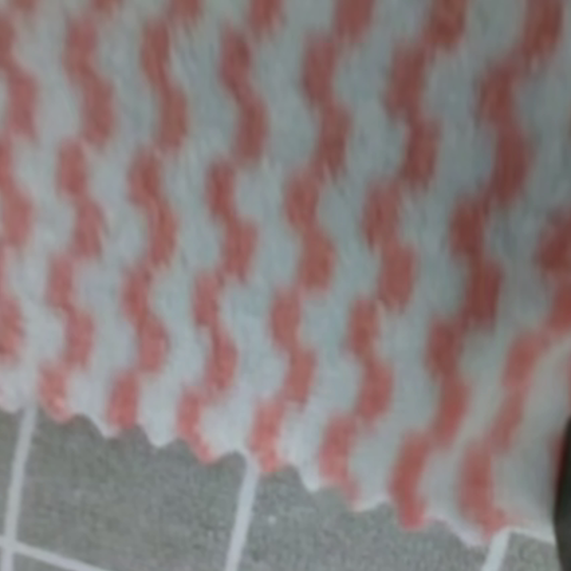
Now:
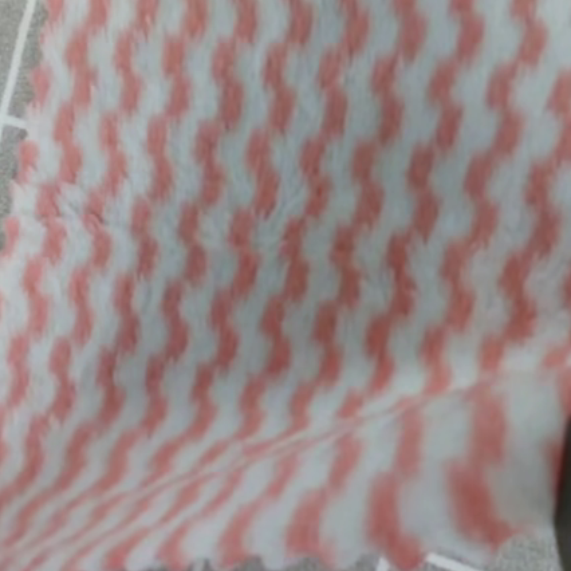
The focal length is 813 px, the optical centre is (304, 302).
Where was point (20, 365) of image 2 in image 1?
out of view
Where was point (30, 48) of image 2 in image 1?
out of view
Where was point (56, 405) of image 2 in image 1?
out of view
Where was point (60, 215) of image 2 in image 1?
out of view
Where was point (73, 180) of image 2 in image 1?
out of view
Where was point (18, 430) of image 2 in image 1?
out of view
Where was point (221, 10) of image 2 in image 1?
out of view
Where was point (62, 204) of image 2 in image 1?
out of view
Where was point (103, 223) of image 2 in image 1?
out of view
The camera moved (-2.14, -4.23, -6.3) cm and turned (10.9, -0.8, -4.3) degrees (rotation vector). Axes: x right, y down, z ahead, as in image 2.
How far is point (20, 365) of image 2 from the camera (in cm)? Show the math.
Same point in image 1: out of view, so can't triangulate
Depth by eye ≈ 18.9 cm
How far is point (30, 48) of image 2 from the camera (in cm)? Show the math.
Same point in image 1: out of view, so can't triangulate
Depth by eye ≈ 23.1 cm
